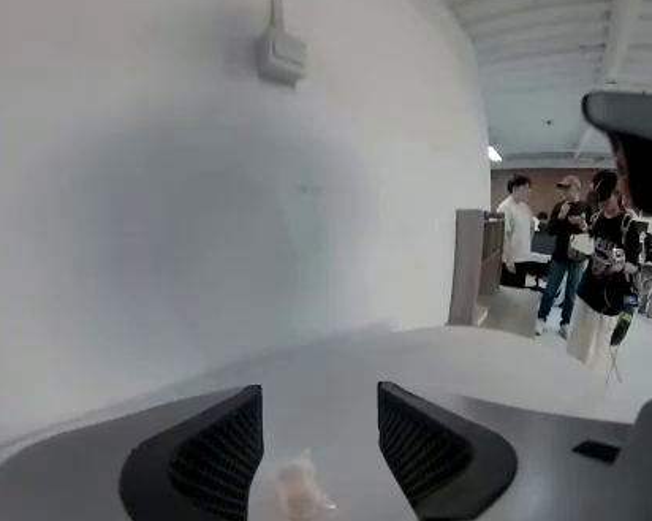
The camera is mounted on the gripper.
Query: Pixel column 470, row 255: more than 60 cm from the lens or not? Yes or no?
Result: Yes.
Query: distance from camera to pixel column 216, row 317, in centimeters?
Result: Around 36.9 cm.
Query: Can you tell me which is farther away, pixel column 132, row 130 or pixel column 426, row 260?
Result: Pixel column 426, row 260.
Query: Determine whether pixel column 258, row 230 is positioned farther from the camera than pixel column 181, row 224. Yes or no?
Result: Yes.
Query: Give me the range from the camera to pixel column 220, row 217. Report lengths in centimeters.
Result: Around 36.0 cm.
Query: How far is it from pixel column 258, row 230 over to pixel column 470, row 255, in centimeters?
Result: Around 106.4 cm.
